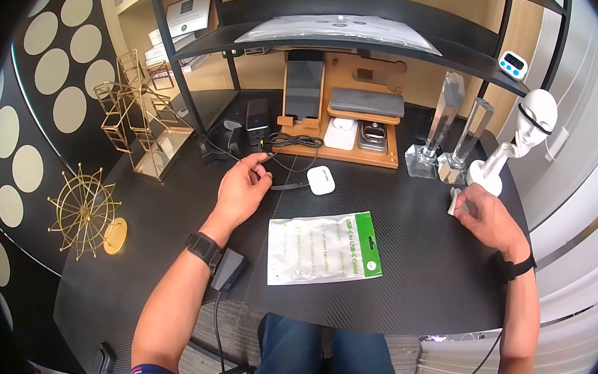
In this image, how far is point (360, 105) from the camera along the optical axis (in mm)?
416

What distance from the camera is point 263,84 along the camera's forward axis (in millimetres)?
709

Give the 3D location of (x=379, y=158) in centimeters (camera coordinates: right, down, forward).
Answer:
(16.5, -5.9, 42.3)

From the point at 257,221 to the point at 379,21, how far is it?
0.466 meters

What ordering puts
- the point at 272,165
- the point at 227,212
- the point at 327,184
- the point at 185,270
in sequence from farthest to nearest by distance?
the point at 272,165, the point at 327,184, the point at 227,212, the point at 185,270

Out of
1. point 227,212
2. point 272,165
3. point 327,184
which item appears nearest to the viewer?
point 227,212

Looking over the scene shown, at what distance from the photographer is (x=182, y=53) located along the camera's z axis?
32.0 cm

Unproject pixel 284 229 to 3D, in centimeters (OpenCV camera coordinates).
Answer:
(-2.4, 6.9, 35.4)

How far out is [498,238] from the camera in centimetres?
22.8

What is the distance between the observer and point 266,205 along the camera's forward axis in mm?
389

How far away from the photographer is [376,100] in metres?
0.410

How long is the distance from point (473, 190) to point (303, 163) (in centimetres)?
34.2

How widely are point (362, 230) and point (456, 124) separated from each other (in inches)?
16.44

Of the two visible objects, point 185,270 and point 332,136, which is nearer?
point 185,270

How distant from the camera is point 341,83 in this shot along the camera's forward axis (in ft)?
1.428

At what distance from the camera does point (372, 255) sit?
1.040 feet

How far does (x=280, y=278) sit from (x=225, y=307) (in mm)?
837

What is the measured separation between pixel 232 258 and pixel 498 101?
88.0 centimetres

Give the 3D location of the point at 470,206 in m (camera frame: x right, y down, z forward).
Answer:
(0.329, 0.038, 0.321)

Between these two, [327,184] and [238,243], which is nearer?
[238,243]

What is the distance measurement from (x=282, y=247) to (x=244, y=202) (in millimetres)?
94

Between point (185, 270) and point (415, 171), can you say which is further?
point (415, 171)

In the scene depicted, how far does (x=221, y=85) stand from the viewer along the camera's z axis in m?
0.672
